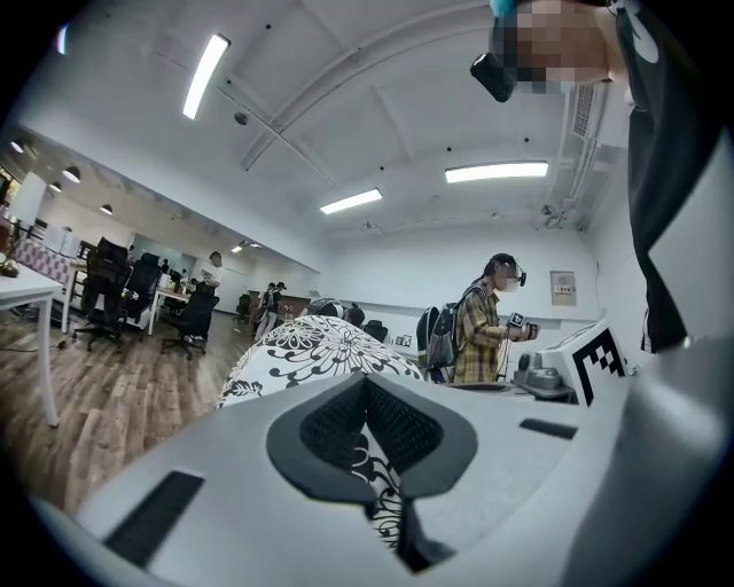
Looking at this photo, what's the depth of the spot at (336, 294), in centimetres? 425.3 centimetres
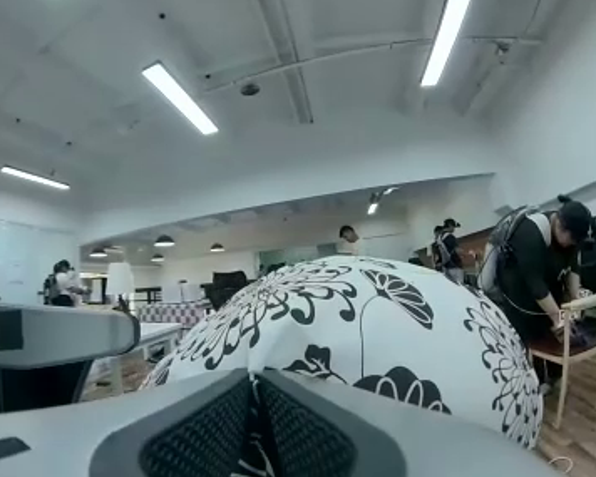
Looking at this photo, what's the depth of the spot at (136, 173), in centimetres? 427.6 centimetres
